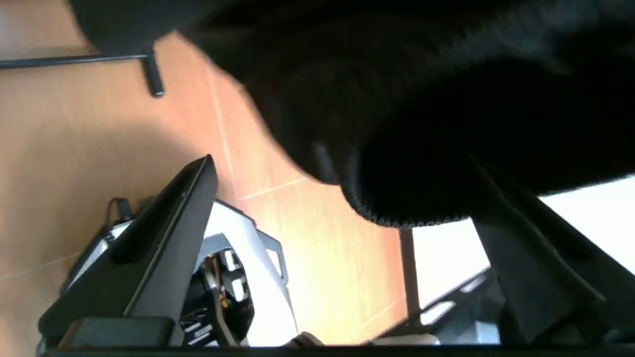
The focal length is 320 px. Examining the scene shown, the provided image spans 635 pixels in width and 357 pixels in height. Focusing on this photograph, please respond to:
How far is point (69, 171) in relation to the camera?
34.27 inches

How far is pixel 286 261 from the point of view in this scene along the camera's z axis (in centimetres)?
130.2

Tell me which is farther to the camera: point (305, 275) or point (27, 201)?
point (305, 275)

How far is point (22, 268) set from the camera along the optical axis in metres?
0.829

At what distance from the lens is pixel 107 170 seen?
92.0 centimetres

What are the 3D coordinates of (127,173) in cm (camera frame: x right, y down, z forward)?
(-54.7, -1.9, 94.9)

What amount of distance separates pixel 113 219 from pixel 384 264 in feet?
4.109

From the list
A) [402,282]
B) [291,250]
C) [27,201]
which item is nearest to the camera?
[27,201]

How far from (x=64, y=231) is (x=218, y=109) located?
561mm

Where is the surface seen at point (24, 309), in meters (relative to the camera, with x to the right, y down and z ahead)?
(-0.751, 0.339, 0.837)

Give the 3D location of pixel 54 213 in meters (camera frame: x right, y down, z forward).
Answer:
(-0.692, 0.091, 0.858)

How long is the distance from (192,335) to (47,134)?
658mm

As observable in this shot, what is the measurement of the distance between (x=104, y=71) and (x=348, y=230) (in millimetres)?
1087

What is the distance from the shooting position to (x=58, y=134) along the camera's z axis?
2.783 ft

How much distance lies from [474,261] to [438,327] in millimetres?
1163

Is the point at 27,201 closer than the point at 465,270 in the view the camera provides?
Yes

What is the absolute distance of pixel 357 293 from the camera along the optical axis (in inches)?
61.01

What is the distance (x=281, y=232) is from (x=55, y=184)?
72.6 cm

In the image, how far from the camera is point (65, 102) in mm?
852

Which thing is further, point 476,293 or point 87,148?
point 87,148

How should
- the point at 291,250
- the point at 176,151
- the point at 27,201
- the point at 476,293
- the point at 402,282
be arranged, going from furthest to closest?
the point at 402,282 > the point at 291,250 > the point at 176,151 > the point at 27,201 > the point at 476,293

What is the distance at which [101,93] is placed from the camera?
894 millimetres

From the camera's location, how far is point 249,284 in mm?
932
